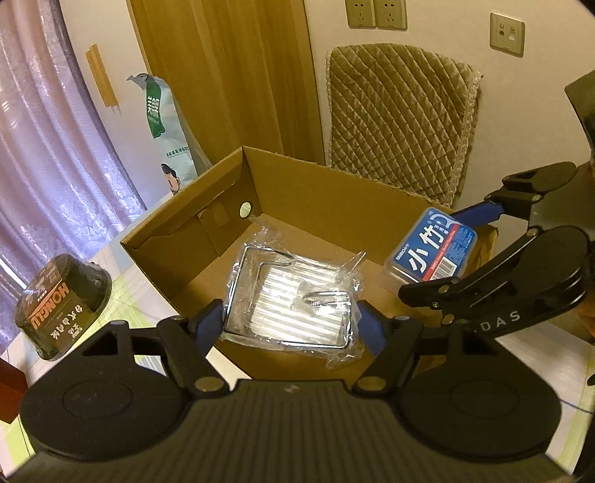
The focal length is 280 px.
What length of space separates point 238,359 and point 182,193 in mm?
206

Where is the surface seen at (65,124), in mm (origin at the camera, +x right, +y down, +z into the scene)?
(-975, -487, 822)

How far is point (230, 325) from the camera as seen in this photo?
131mm

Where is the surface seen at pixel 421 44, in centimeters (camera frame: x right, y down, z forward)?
(31.3, -46.6, 49.6)

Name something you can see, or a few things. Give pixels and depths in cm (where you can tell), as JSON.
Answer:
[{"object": "white-green bag", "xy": [164, 123], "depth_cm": 33.9}, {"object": "dark round tub", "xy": [63, 304], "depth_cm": 30.7}, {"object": "open cardboard box", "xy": [219, 186], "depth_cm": 35.4}, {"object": "pale curtain", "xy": [48, 130]}, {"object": "chrome wire rack", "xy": [290, 293]}, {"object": "quilted cushion", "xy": [398, 115], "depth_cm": 61.5}]

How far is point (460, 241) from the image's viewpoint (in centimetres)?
19.0

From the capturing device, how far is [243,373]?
0.280 meters

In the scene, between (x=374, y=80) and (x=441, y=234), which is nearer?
(x=441, y=234)

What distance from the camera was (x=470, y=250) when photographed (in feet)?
0.604

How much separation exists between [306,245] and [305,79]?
59.9 centimetres

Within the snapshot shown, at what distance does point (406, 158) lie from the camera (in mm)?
665

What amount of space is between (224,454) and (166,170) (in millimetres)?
444

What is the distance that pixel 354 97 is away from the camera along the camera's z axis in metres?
0.666

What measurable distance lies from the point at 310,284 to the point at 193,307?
0.255 m

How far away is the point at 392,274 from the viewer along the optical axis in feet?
0.611

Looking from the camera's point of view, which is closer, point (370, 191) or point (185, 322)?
point (185, 322)

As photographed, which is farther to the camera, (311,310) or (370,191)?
(370,191)

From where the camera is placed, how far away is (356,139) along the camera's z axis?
0.743 metres
